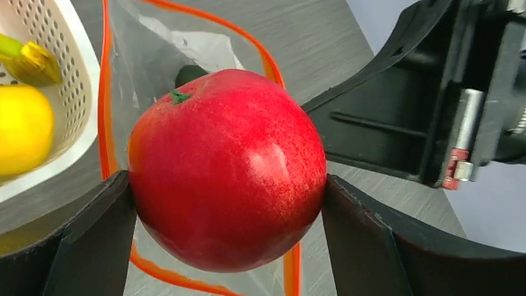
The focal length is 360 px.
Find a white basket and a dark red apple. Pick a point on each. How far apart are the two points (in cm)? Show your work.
White basket: at (33, 9), depth ≈ 31.6 cm
Dark red apple: at (227, 167), depth ≈ 10.8 cm
Offset across the image ≈ 21.8 cm
Depth offset = 31.6 − 10.8 = 20.8 cm
Distance = √(offset across the image² + depth offset²) = √(21.8² + 20.8²) = 30.1 cm
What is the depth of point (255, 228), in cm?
11.1
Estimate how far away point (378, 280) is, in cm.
8.8
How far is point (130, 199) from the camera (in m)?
0.131
